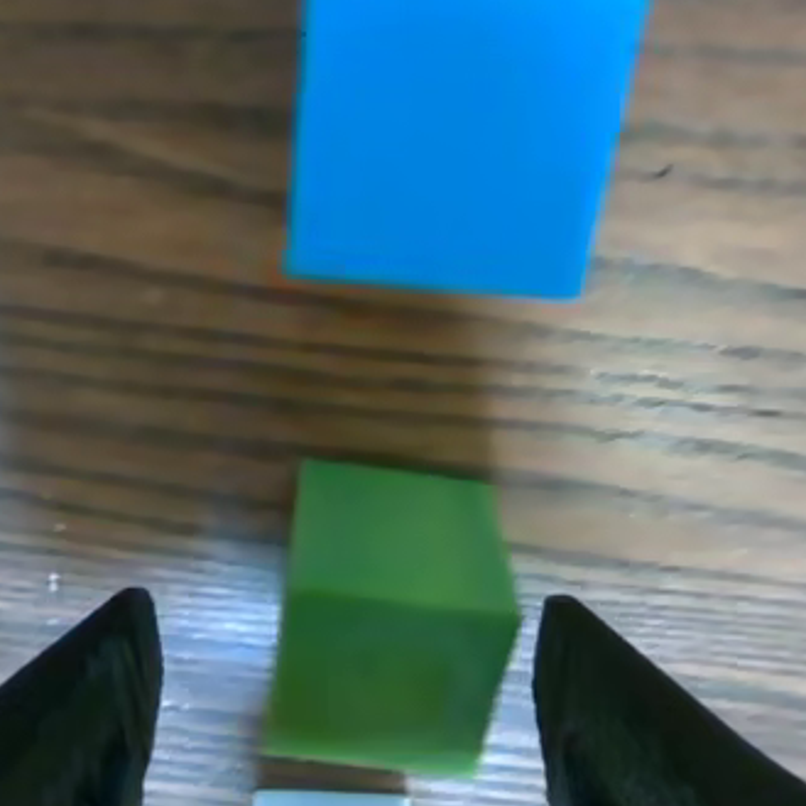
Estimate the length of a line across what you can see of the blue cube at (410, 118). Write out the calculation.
True span ≈ 2.6 cm
Opposite edges: (300, 108), (617, 139)
Apparent span = √((617 - 300)² + (139 - 108)²) = 319 px
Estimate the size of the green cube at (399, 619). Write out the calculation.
True span ≈ 3.5 cm
Opposite edges: (381, 766), (419, 473)
Apparent span = √((419 - 381)² + (766 - 473)²) = 295 px
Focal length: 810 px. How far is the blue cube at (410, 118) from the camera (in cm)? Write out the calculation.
Depth = focal length × true span / apparent span = 810 × 2.6 / 319 = 6.6 cm
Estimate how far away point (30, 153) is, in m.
0.09
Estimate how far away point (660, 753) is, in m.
0.06
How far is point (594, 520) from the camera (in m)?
0.11
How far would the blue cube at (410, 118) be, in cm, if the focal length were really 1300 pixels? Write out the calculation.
Depth = focal length × true span / apparent span = 1300 × 2.6 / 319 = 10.6 cm
